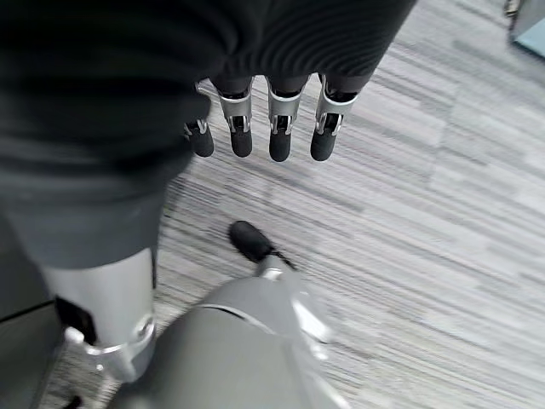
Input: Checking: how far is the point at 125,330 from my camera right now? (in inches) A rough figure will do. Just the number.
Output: 3
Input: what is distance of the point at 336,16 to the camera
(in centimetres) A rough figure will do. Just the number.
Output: 6
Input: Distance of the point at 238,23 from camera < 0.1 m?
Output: Yep.
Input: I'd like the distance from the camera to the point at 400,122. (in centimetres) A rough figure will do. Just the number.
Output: 66
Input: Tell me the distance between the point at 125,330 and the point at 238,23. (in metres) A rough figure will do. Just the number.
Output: 0.09
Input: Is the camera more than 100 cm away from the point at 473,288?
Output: Nope.
